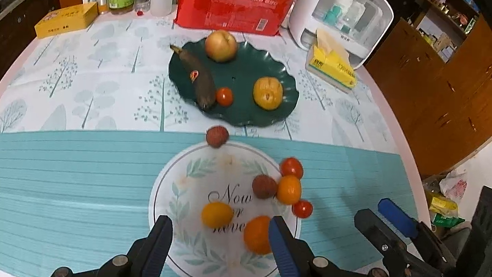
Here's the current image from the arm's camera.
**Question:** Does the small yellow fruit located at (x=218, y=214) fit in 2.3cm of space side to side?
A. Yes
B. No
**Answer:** B.

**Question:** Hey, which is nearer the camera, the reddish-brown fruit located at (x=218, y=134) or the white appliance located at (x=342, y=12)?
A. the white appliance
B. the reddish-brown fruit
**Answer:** B.

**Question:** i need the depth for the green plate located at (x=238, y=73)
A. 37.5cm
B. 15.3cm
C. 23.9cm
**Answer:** A.

